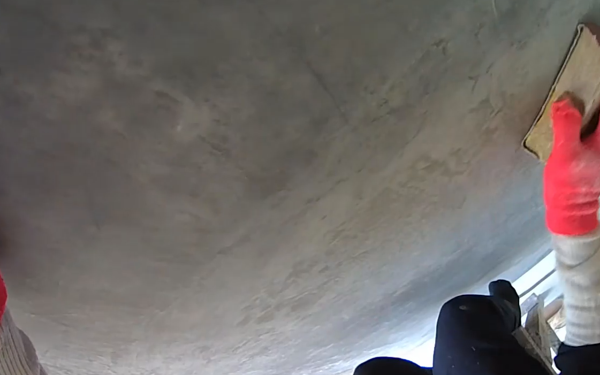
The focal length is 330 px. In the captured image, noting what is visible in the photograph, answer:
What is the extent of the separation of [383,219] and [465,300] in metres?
0.343

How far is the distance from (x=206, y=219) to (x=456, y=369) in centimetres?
45.0

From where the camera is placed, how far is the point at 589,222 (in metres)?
0.208

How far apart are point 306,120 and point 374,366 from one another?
0.607 meters

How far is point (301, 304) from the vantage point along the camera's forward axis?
1.162 ft

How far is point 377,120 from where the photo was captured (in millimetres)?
178

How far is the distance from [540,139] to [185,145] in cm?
29.0

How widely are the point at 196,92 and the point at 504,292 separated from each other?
98.9 cm

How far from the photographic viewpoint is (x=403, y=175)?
231 mm

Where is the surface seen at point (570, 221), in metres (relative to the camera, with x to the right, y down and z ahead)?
(0.237, 0.032, 0.219)

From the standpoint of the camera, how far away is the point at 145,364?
1.131 feet

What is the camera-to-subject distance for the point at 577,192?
0.665 feet

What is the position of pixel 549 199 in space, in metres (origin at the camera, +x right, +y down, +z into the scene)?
(0.223, 0.012, 0.234)

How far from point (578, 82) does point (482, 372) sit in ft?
1.368

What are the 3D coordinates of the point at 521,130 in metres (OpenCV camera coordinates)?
(0.200, -0.053, 0.247)

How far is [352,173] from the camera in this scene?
0.207 m

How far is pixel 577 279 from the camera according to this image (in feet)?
0.734

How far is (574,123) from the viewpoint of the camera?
18.8cm
